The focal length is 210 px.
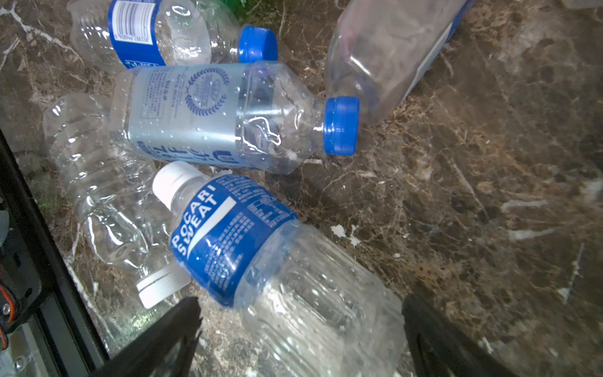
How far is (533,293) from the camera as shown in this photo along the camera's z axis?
12.3cm

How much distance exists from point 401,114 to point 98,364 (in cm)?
31.6

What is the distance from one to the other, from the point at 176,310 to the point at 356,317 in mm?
74

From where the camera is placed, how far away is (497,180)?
13.3 cm

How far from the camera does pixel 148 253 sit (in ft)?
0.48

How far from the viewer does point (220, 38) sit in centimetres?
14.3

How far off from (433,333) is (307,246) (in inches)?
2.34

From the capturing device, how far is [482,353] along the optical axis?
2.41 inches

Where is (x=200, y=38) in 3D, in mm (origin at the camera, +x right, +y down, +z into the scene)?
(-67, -92, 141)

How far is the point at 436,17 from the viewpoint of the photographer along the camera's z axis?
4.04 inches

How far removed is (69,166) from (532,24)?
12.77 inches

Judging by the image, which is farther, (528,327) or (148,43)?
(148,43)

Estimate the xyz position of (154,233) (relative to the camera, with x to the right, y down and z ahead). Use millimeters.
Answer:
(-110, 33, 158)

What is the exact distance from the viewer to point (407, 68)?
0.10 metres

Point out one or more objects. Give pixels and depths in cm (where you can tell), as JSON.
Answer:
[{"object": "blue-capped pale-label bottle", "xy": [212, 113], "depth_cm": 11.7}, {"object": "crushed clear bottle", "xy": [104, 195]}]

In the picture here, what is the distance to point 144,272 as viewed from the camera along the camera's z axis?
0.15 metres
